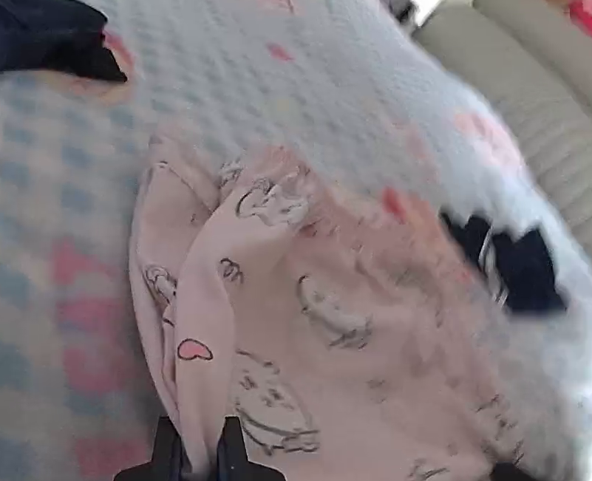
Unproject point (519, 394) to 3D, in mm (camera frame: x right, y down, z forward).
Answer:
(190, 115, 328)

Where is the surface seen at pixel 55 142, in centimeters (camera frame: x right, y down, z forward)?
(-10.8, -4.9, 18.7)

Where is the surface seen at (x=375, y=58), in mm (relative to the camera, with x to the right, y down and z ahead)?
(168, -358, 842)

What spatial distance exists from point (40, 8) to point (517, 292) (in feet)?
1.827

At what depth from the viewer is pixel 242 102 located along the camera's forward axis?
355 mm

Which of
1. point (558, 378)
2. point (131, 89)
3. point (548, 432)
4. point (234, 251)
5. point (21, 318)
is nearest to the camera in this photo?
point (21, 318)

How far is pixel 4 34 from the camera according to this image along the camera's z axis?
0.624ft

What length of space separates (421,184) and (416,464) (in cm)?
39.9

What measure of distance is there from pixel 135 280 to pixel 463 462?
19.1 cm

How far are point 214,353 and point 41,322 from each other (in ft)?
0.191

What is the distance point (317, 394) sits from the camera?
0.180 meters

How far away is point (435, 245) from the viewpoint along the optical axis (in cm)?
43.6

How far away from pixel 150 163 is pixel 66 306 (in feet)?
0.277

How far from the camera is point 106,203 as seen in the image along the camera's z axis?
0.185 m

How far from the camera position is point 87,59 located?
0.800 ft

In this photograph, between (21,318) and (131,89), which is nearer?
(21,318)

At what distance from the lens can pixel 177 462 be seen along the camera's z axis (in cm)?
9.4

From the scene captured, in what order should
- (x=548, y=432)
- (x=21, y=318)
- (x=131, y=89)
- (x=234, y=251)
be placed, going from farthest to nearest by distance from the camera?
(x=548, y=432) > (x=131, y=89) > (x=234, y=251) > (x=21, y=318)

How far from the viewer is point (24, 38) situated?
0.201 meters

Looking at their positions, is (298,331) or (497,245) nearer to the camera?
(298,331)

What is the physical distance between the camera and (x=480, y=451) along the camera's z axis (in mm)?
228

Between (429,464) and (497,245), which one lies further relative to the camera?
(497,245)

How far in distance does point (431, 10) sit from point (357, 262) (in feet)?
4.993
